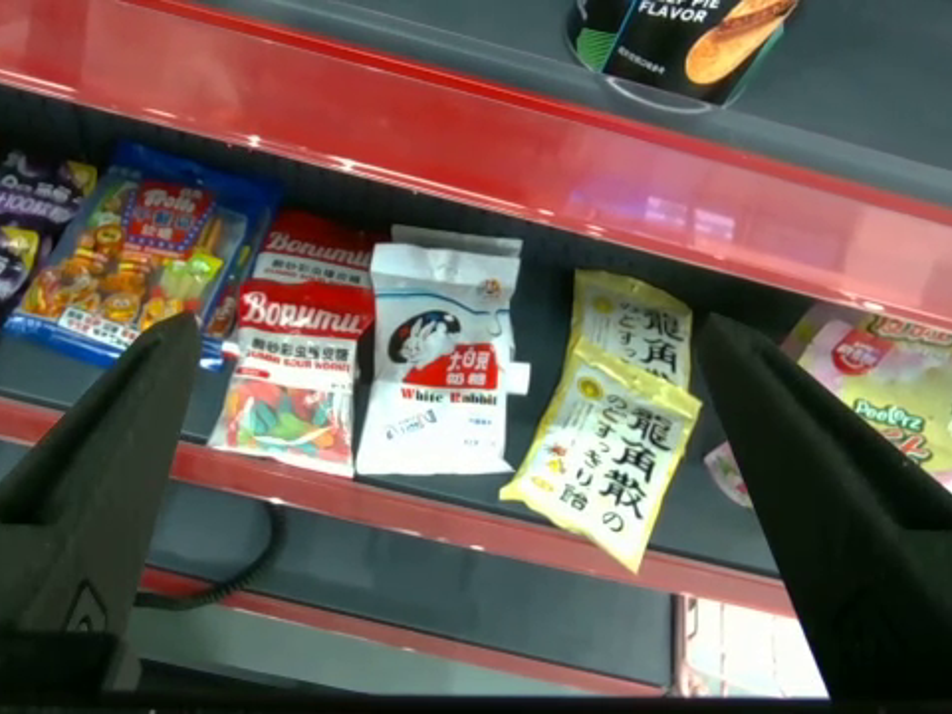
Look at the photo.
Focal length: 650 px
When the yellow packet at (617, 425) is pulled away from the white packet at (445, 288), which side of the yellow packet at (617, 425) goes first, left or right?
right
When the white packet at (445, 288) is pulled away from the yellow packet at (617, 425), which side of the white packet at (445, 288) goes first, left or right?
left
